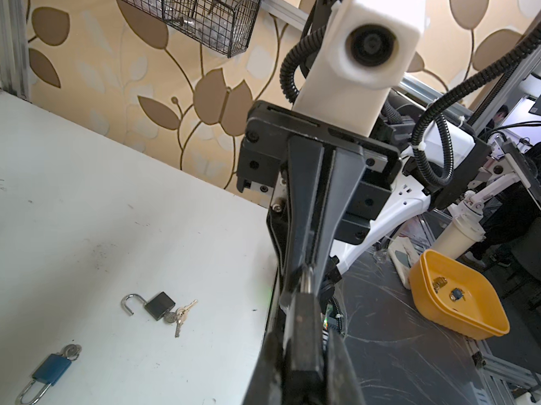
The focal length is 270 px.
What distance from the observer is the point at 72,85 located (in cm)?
74.3

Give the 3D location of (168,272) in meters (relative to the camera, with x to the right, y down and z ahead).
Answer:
(-0.172, 0.112, 0.504)

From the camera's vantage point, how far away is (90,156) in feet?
2.115

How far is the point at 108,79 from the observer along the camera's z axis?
71.8cm

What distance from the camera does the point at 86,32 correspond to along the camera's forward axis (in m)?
0.672

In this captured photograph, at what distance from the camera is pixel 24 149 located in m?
0.596

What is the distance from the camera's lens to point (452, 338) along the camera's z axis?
61.5 centimetres

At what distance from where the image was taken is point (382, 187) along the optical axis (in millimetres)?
175

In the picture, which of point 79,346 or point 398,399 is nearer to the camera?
point 79,346

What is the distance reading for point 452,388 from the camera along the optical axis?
51.6 centimetres

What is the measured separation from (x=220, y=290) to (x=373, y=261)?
431 mm

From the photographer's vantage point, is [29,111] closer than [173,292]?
No

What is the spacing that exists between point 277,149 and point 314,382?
0.118 m

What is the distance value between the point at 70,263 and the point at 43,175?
0.665 feet

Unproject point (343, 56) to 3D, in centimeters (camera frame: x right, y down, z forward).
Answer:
(3.2, -5.8, 11.2)

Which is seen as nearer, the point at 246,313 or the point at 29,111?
the point at 246,313

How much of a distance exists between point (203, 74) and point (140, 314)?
497 millimetres

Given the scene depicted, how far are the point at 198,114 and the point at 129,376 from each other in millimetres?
539

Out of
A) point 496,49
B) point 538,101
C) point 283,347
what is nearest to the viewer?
point 283,347

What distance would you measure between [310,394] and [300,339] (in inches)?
0.62

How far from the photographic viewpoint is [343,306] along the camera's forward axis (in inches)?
22.60

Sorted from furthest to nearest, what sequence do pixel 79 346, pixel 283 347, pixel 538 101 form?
pixel 538 101
pixel 79 346
pixel 283 347

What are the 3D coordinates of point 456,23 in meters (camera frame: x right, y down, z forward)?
(0.383, -0.343, 0.506)
